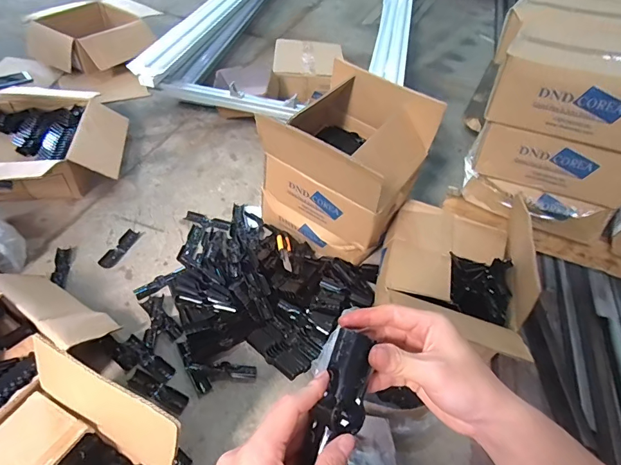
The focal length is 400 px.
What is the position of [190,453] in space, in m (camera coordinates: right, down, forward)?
(-0.216, 0.399, 0.723)

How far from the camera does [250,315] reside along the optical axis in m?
0.878

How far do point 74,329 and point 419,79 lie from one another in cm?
160.6

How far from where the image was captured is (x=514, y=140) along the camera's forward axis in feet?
2.761

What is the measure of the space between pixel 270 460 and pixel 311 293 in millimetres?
664

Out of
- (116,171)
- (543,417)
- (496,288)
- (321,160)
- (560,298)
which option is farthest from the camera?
(116,171)

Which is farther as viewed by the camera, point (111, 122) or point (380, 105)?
point (111, 122)

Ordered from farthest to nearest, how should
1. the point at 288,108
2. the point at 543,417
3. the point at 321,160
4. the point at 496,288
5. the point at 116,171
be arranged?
the point at 288,108 > the point at 116,171 > the point at 496,288 > the point at 321,160 > the point at 543,417

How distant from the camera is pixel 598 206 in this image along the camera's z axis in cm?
85.3

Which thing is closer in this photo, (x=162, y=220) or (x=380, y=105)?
(x=380, y=105)

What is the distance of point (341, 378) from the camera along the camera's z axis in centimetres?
32.9

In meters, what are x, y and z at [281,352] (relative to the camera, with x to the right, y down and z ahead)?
(-0.061, 0.254, 0.849)

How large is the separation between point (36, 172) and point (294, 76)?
0.872 meters

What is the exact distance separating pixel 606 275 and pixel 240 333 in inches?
35.97

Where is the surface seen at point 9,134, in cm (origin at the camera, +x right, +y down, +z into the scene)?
(-87.4, -28.4, 116.4)

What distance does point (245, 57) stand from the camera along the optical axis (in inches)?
72.22

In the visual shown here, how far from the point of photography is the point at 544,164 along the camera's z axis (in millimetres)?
851

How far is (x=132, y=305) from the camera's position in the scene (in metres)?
0.916

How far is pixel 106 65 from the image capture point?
1.520 metres

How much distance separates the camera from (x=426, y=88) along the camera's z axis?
1.762 meters

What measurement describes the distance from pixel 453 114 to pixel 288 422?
1555 mm

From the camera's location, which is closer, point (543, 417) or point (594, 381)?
point (543, 417)

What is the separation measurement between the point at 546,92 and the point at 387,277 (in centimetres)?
47.1
